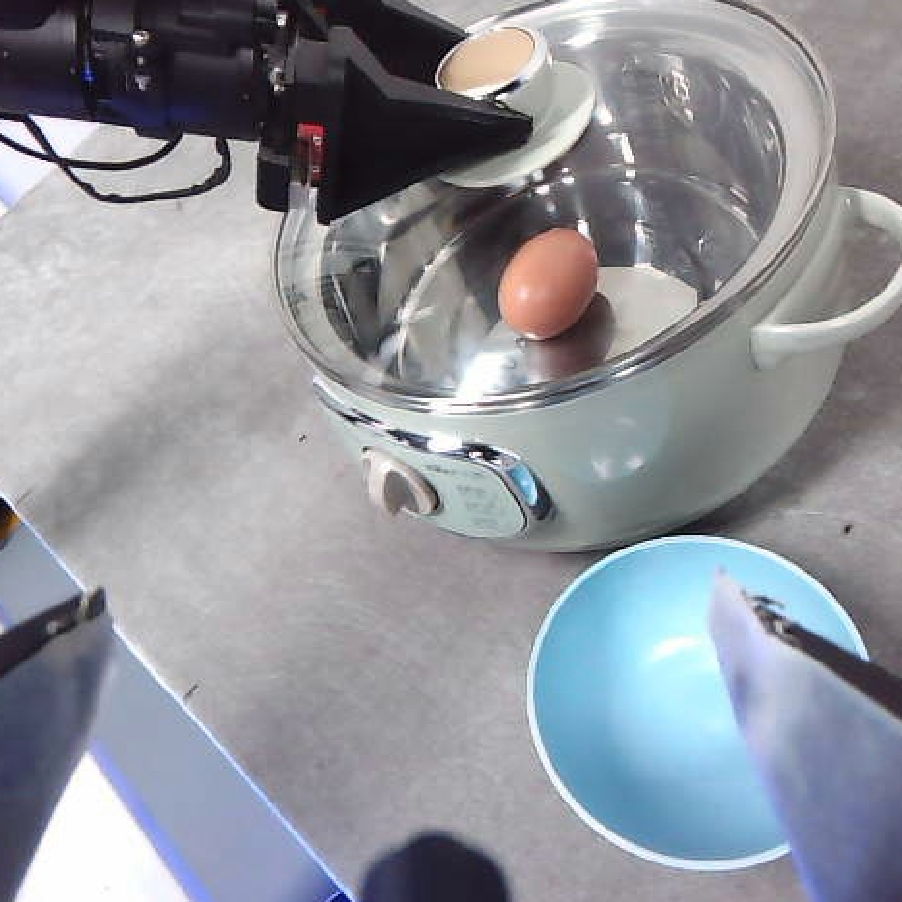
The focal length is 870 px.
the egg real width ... 43 mm
